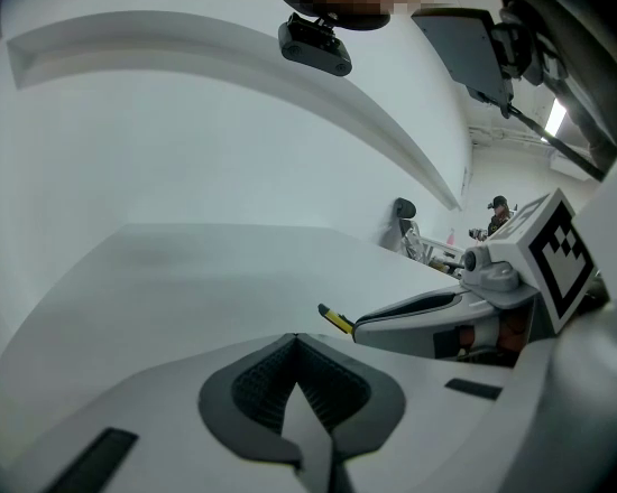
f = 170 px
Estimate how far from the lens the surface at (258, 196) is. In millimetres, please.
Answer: about 715 mm
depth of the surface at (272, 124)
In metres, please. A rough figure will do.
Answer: about 0.64 m
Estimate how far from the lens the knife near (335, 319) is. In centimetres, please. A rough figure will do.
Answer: about 13 cm
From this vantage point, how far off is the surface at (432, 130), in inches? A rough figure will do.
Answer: about 48 in
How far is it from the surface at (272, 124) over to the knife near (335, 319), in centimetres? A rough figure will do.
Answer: about 81 cm
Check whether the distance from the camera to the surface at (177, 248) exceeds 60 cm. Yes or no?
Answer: no
